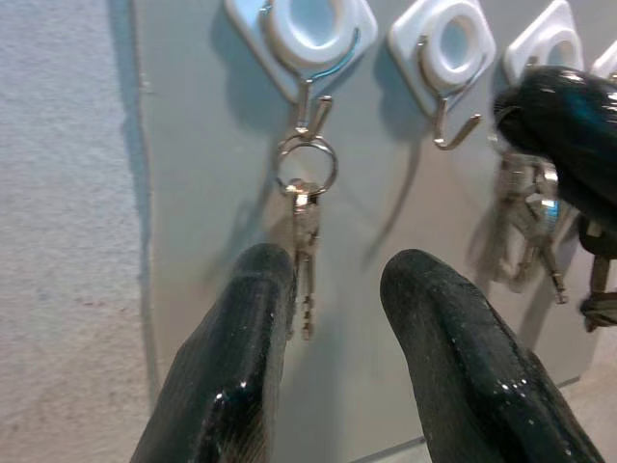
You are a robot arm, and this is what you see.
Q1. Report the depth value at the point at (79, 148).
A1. 116 millimetres

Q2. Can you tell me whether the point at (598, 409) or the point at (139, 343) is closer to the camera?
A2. the point at (139, 343)

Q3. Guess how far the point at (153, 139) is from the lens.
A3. 122 millimetres

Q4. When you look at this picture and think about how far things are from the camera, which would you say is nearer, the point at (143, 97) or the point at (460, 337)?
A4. the point at (460, 337)

